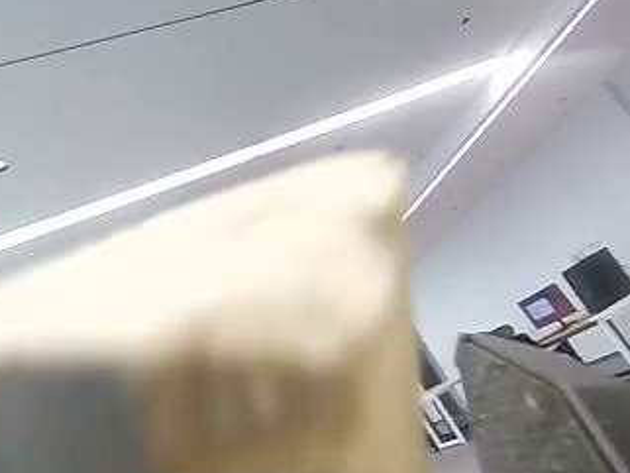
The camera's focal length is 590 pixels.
| distance camera to the surface at (x=387, y=444) | 0.06 m |
| the surface at (x=311, y=391) range from camera | 0.05 m |
| viewer distance to the surface at (x=401, y=326) | 0.07 m |
| sensor-to-surface at (x=391, y=381) distance | 0.06 m |
| distance from camera to the surface at (x=405, y=332) | 0.07 m |
